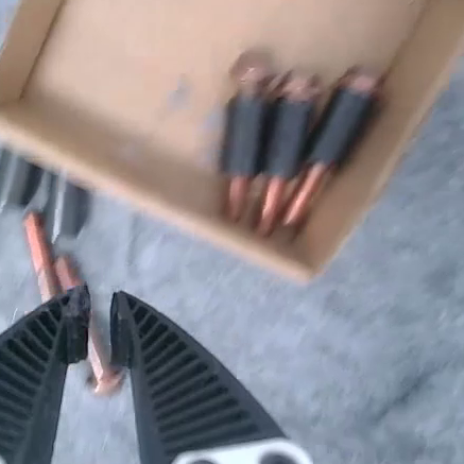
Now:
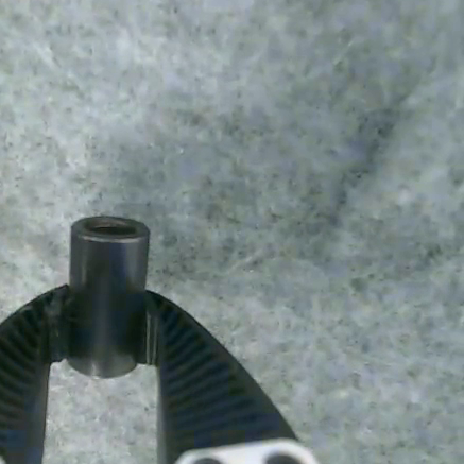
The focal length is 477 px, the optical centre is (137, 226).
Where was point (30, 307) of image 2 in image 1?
on the gripper
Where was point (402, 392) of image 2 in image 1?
out of view
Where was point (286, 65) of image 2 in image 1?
[385, 348]
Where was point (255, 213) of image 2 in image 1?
[344, 414]
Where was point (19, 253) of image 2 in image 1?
hidden
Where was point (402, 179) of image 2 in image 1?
[424, 421]
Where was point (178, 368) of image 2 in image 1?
on the gripper
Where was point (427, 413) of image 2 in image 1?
out of view
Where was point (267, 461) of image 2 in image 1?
on the gripper
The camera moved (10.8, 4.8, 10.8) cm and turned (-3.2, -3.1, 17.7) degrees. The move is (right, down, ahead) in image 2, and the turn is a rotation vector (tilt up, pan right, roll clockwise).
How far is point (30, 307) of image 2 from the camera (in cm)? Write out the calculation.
In image 1: it moves with the camera, so can't triangulate
Depth by eye ≈ 11.6 cm
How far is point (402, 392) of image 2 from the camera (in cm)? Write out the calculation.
In image 1: out of view, so can't triangulate
Depth by eye ≈ 14.6 cm
